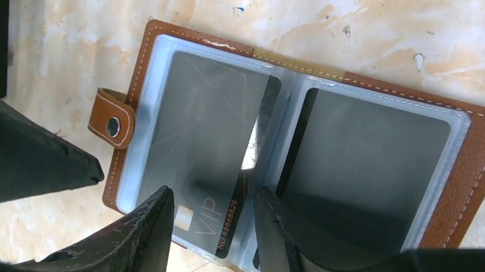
sideways offset of the dark grey VIP card at column 220, row 97 from fingertips (cm): right: 0.2
fingertips to the card holder at column 377, row 152 (cm): 6.9
forward gap from fingertips along the tool axis to the dark grey VIP card at column 220, row 97 (cm): 3.5
